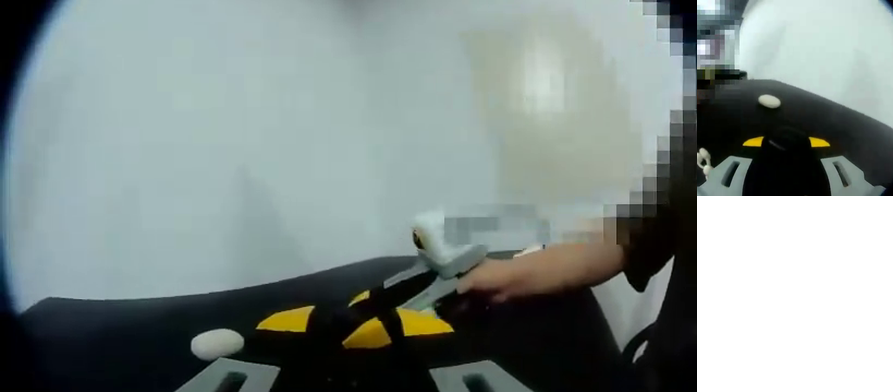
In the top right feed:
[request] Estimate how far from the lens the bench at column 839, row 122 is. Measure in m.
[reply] About 0.219 m.
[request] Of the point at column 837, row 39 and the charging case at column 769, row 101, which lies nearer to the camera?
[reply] The charging case at column 769, row 101 is nearer the lens.
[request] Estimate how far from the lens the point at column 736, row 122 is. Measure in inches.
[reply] It's about 5.4 in away.
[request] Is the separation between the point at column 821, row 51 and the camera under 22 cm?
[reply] No
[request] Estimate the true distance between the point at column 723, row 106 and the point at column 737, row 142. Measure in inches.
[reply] 5.3 in
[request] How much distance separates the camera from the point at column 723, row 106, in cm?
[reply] That's 16.9 cm.
